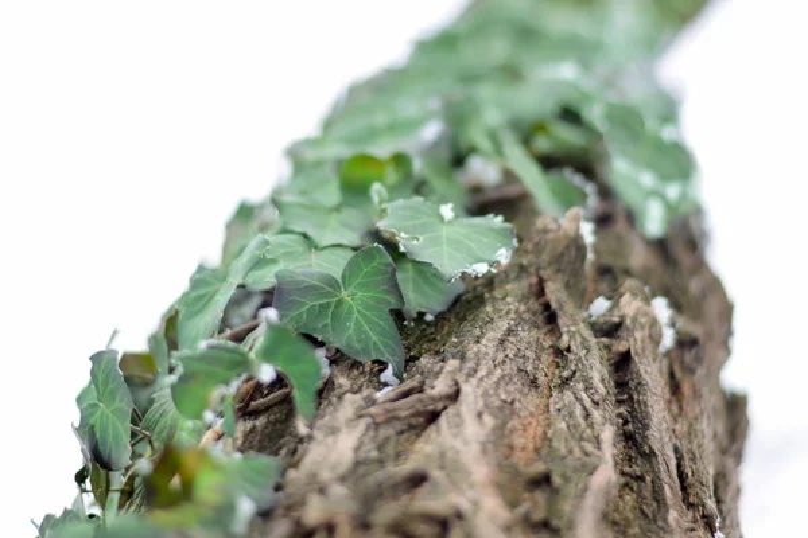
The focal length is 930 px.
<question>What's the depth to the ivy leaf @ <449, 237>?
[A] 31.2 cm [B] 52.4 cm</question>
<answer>[A]</answer>
